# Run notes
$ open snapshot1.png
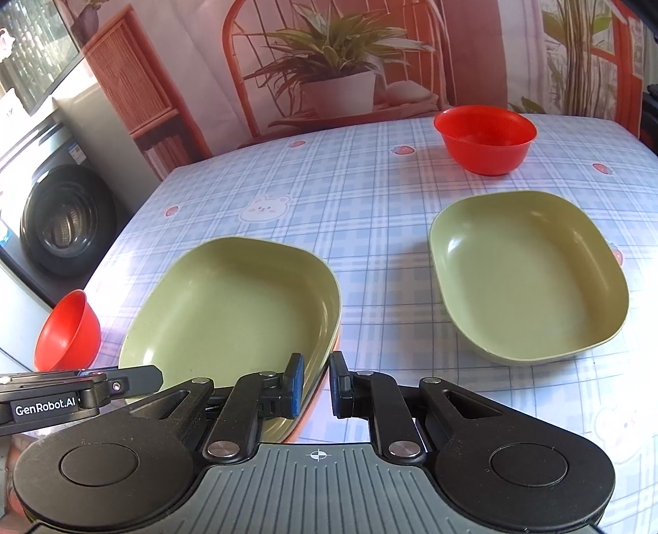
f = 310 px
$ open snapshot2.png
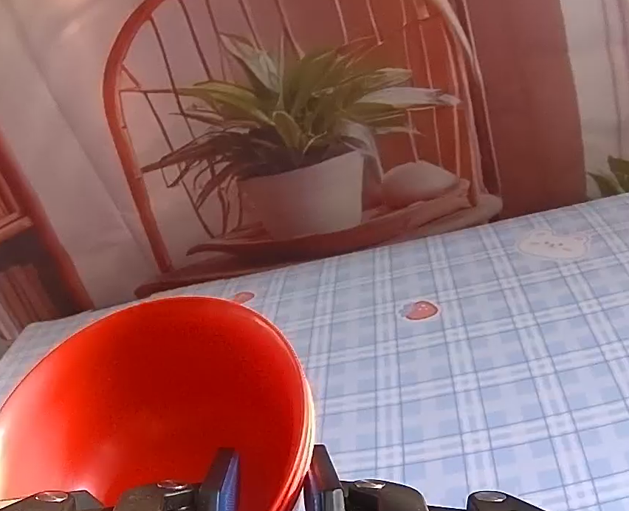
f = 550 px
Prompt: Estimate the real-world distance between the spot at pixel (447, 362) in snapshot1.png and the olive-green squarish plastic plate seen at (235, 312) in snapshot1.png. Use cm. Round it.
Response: 15cm.

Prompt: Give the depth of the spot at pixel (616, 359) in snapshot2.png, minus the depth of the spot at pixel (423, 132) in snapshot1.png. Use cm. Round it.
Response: -7cm.

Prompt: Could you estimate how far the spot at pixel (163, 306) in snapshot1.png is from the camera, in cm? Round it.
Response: 21cm.

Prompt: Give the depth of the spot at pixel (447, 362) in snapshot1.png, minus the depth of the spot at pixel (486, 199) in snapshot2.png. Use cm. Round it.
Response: -46cm.

